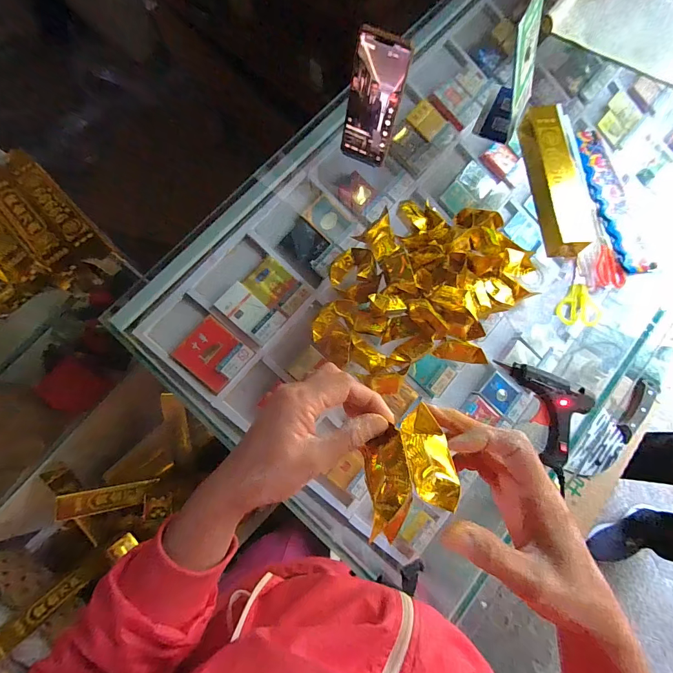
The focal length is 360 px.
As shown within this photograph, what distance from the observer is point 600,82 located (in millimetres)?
691

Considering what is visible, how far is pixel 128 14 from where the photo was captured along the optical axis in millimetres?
1302

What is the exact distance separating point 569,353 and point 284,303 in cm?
54.4

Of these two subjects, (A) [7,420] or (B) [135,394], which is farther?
(B) [135,394]

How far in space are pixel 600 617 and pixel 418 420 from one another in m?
0.152

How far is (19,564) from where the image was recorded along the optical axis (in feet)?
2.358

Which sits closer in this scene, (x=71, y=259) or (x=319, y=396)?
(x=319, y=396)

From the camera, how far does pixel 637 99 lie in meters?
0.720

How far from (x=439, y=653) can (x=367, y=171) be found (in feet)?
2.009

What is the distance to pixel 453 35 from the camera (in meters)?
0.651

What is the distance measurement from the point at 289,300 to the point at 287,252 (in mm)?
82

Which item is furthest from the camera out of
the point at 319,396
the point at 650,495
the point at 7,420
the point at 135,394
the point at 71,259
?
the point at 650,495

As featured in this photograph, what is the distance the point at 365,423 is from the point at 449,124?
1.942 feet

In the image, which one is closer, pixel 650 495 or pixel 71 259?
pixel 71 259

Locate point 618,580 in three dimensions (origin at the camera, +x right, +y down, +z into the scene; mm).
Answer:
(858, 742, 1100)

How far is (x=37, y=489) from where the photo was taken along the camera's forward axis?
726 millimetres

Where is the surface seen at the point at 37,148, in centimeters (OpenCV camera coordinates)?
(-132.4, -83.3, 159.9)

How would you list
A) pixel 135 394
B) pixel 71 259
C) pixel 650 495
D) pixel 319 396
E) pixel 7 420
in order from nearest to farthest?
pixel 319 396 < pixel 71 259 < pixel 7 420 < pixel 135 394 < pixel 650 495

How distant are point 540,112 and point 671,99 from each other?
44.2 cm

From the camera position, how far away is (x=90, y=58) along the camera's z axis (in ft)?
4.859

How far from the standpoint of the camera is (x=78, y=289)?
510mm

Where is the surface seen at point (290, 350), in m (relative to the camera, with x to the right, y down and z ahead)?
(-0.075, 0.023, 0.590)

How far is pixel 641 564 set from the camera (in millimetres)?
1099
